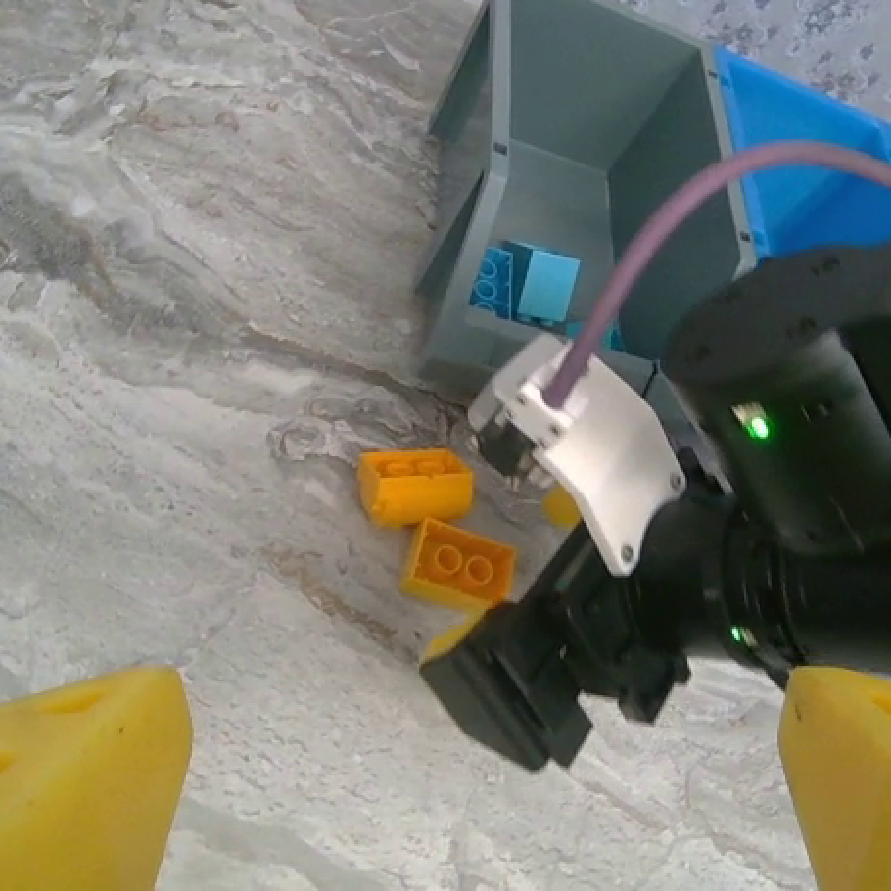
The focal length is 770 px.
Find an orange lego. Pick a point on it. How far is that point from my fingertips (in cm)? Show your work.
Where the fingertips would meet: at (484, 711), depth ~ 9.3 cm
Orange lego: at (410, 488), depth ~ 35.3 cm
Forward = object depth - fingertip depth = 35.3 - 9.3 = 26.0 cm
Right of the fingertips ~ -3.0 cm
Down from the fingertips ~ -0.5 cm
Total distance = sqrt(forward**2 + right**2 + down**2) = sqrt(26.0**2 + (-3.0)**2 + (-0.5)**2) = 26.2 cm
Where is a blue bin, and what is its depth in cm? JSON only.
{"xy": [801, 206], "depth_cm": 59.3}
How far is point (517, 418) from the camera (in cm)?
25.0
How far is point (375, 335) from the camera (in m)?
0.428
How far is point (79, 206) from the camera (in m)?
0.393
